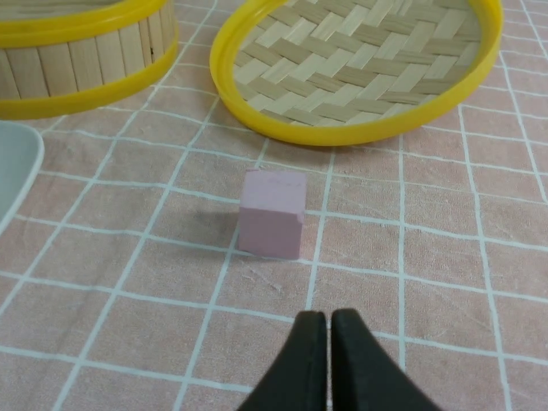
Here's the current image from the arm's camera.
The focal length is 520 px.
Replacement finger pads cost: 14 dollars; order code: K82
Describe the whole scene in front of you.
A small pink block sits on a brownish-pink surface covered with a grid of pale lines. Behind it are a woven tray with a yellow rim and a round, slatted container with yellow bands, and the edge of a pale dish shows at the left. Dark gripper fingers reach in from the bottom.

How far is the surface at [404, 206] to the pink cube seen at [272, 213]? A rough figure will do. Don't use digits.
Four inches.

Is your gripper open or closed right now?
Closed, or very nearly so.

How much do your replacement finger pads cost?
14 dollars

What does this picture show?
It shows a pink block on a grid-patterned surface near yellow-rimmed woven and slatted containers, with dark gripper fingers at the bottom.

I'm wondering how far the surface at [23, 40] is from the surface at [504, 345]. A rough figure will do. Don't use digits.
Thirteen inches.

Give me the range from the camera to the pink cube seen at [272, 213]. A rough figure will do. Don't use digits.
Eleven inches.

